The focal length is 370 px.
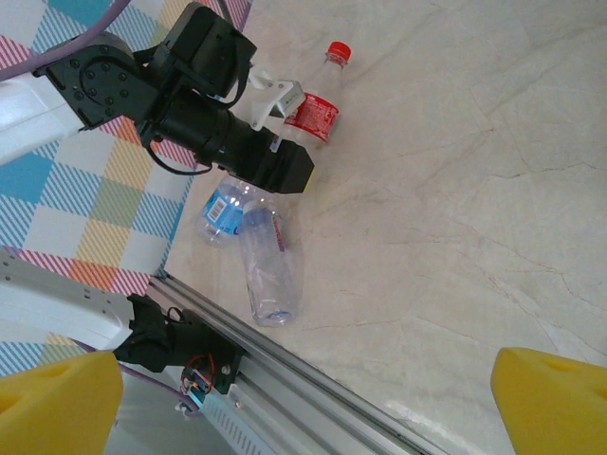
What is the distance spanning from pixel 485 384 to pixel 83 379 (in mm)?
297

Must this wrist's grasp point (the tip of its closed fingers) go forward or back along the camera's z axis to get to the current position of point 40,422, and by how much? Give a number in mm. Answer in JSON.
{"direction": "back", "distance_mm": 26}

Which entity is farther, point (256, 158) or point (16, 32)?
point (16, 32)

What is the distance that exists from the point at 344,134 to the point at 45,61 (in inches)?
12.87

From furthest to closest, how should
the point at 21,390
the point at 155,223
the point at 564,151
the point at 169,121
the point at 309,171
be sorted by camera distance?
the point at 155,223
the point at 309,171
the point at 169,121
the point at 564,151
the point at 21,390

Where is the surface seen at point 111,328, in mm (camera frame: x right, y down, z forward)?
(-230, 122, 454)

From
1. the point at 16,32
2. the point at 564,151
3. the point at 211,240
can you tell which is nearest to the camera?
the point at 564,151

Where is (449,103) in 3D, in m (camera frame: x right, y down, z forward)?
(0.155, -0.129, 0.383)

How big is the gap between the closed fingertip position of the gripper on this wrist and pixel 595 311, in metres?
0.26

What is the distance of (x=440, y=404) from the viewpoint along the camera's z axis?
30.9 cm

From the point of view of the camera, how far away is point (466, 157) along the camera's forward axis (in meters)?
0.35

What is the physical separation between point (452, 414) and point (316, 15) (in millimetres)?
610

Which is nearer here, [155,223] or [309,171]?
[309,171]

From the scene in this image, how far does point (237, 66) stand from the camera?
0.34 meters

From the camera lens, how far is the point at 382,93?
0.46 m

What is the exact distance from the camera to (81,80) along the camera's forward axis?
0.29m

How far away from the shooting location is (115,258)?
78.5 centimetres

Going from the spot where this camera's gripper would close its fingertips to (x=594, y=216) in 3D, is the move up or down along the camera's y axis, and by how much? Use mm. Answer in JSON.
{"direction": "up", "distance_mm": 44}

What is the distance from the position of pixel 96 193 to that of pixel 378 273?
61.7 centimetres

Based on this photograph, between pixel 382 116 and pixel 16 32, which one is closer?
pixel 382 116

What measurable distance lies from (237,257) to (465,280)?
1.210ft

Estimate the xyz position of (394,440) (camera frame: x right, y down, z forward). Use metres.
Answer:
(0.084, 0.188, 0.329)

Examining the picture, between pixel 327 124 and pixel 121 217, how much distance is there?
0.52m

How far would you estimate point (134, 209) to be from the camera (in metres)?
0.80

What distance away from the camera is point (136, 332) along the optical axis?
0.48 m

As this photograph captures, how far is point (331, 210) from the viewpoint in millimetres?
468

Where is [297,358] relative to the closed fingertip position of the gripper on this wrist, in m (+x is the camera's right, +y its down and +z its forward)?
(-0.004, 0.120, 0.351)
